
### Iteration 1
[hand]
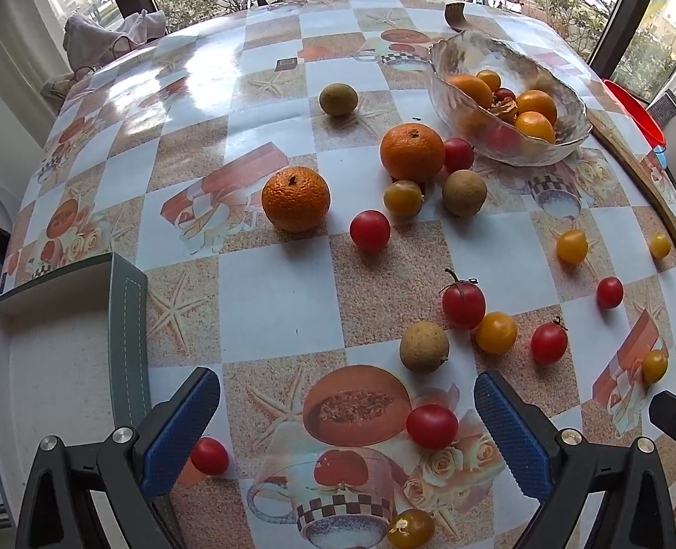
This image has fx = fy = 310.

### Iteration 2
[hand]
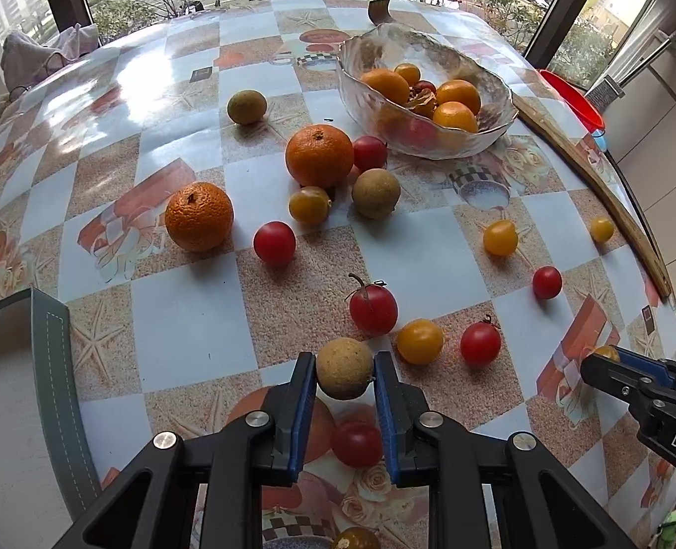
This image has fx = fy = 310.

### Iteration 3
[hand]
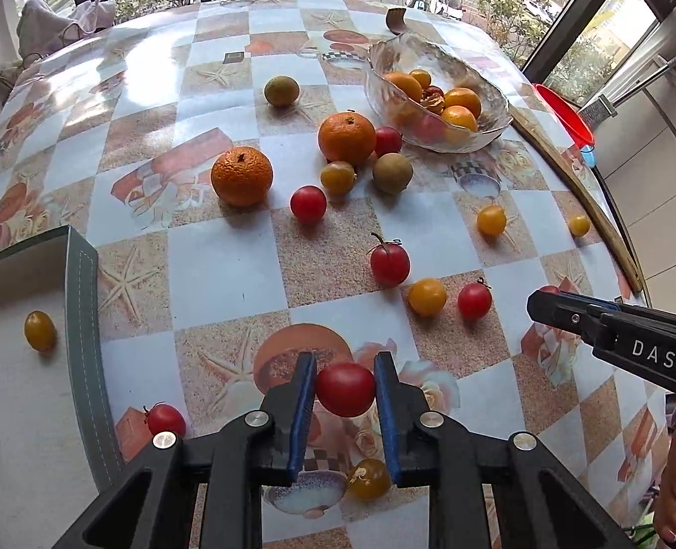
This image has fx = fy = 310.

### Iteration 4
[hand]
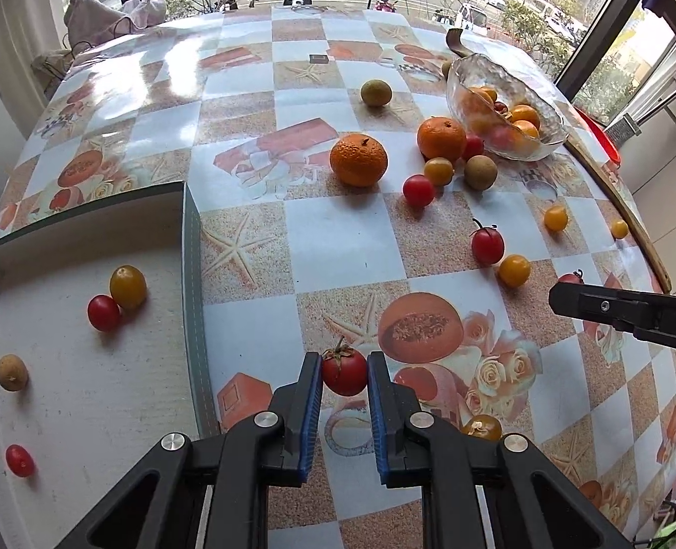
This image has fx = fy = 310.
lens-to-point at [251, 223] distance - 18 centimeters
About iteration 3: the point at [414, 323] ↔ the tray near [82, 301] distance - 19 centimeters
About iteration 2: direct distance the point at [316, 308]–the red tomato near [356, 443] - 7 centimeters
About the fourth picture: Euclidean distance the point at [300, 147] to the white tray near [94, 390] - 21 centimeters
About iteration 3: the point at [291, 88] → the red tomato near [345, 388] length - 21 centimeters
